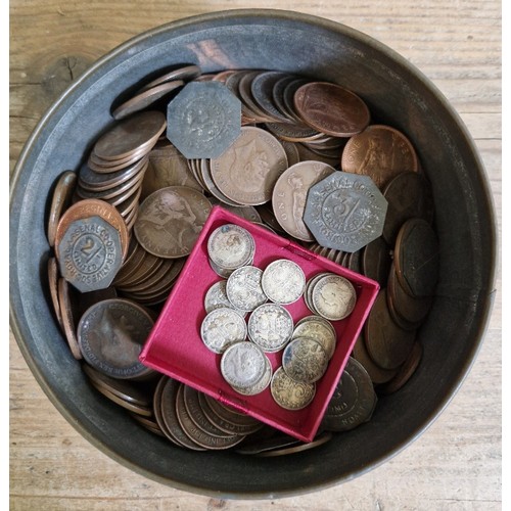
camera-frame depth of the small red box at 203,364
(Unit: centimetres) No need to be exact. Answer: Around 33 centimetres.
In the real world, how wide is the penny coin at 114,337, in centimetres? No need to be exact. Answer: Maybe 3 centimetres.
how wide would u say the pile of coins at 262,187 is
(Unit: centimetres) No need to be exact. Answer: 15 centimetres, roughly.
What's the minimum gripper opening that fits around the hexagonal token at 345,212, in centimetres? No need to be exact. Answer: 3 centimetres
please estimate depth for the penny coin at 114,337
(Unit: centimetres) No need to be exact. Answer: Looks like 33 centimetres.
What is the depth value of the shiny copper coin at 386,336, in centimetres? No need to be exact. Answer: Approximately 34 centimetres.
